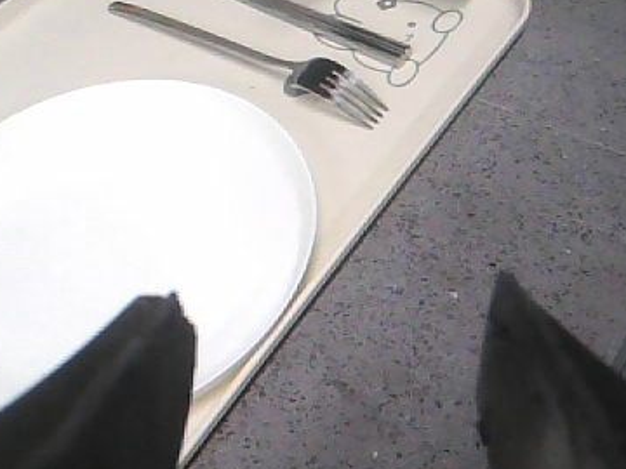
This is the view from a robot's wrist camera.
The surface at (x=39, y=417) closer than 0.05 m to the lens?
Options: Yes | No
No
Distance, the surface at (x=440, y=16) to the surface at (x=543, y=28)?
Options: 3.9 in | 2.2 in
2.2 in
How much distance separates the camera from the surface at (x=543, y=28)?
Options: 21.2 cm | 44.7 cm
44.7 cm
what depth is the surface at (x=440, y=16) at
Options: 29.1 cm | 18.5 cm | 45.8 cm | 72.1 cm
45.8 cm
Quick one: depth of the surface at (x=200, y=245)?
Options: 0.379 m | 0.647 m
0.379 m
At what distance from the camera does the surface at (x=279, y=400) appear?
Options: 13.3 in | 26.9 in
13.3 in
